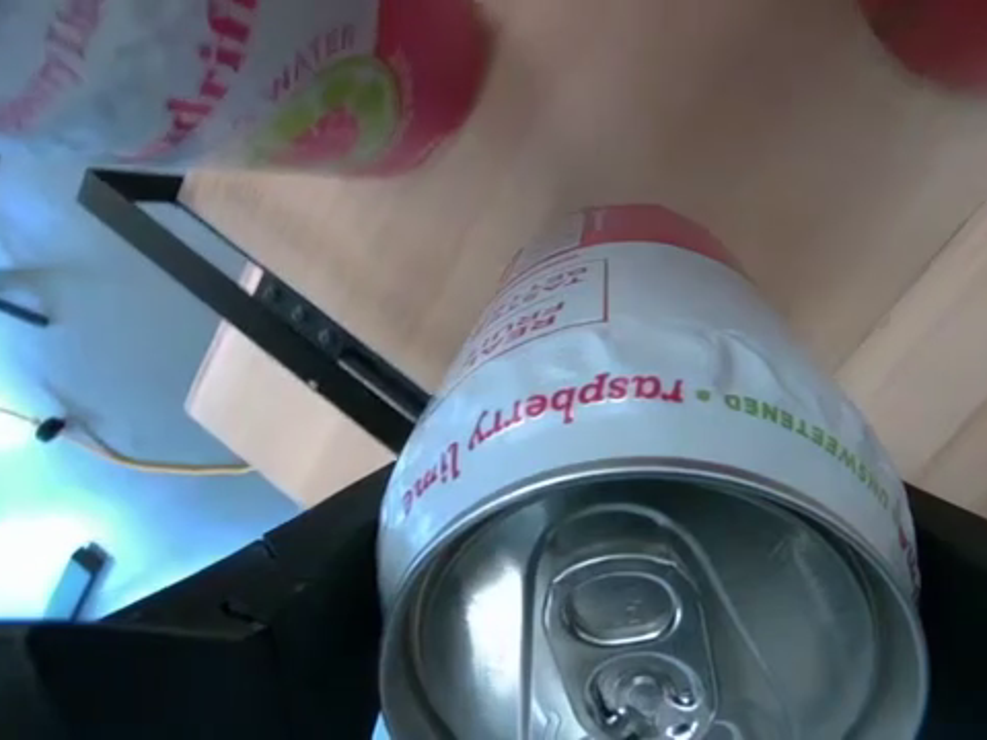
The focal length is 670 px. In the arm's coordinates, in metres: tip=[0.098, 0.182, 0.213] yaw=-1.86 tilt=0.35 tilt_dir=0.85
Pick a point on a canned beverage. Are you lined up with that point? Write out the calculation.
Canned beverage: at (650, 562)
Going straight down, the gripper lands at: (627, 491)
Error right in the picture ≈ 0.011 m
Error up in the picture ≈ 0.006 m (as if seen from straight overhead; perspective puts the point's pixel below the landing spot)
Picture right, in the arm's axes = (cos(yaw), sin(yaw)) = (cos(-1.86), sin(-1.86)) = (-0.285, -0.958)
Picture up, in the arm's axes = (-sin(yaw), cos(yaw)) = (0.958, -0.285)
Move = error right · picture right + error up · picture up = 0.011 · (-0.285, -0.958) + 0.006 · (0.958, -0.285) = (0.003, -0.012) m
New position = tip + move = (0.098, 0.182) + (0.003, -0.012) = (0.101, 0.170) m
Distance to move = √(0.003² + (-0.012)²) = 0.012 m
Lined up (within 0.02 m)? 0.012 < 0.02, so yes
